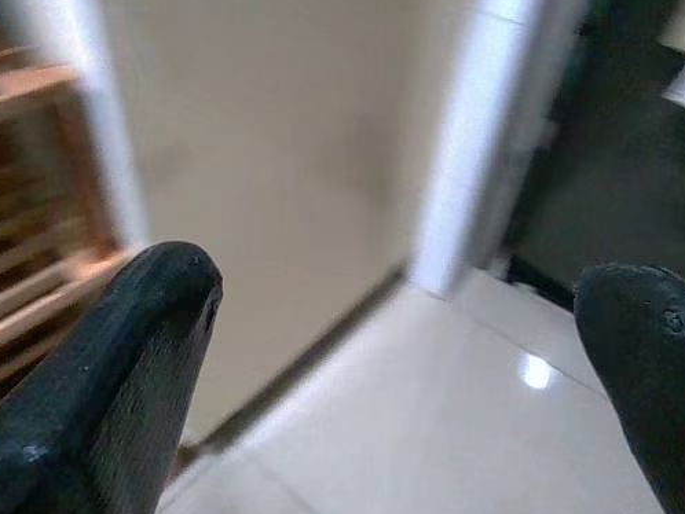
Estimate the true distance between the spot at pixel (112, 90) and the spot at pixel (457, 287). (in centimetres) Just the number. 78.4
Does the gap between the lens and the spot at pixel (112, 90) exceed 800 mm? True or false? false
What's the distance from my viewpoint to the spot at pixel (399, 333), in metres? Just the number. 0.970
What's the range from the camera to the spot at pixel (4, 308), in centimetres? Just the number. 47.1
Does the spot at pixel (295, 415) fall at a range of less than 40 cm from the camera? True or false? false
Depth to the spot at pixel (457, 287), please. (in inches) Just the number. 40.7
